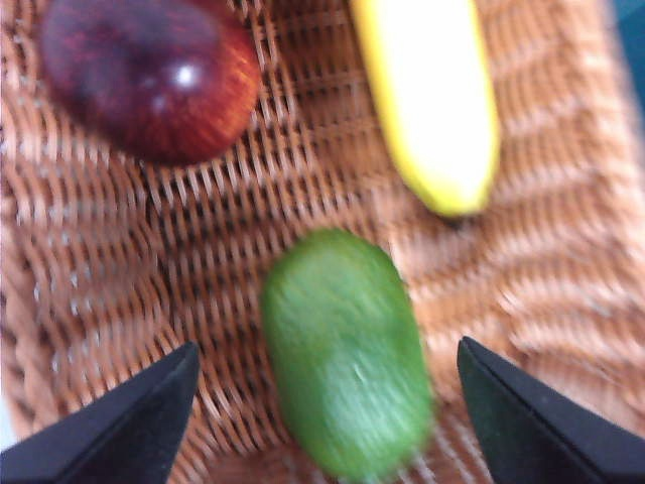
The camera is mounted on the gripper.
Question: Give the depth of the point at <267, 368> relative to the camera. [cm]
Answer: Close to 18.9 cm.

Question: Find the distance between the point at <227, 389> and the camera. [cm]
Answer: The point at <227, 389> sits about 18.9 cm away.

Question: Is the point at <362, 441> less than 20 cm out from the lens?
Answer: Yes.

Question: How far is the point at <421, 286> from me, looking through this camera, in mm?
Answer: Estimated at 192 mm.

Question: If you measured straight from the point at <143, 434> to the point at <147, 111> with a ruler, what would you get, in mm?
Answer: About 87 mm, straight-line.

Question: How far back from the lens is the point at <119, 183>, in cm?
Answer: It's about 17.4 cm away.

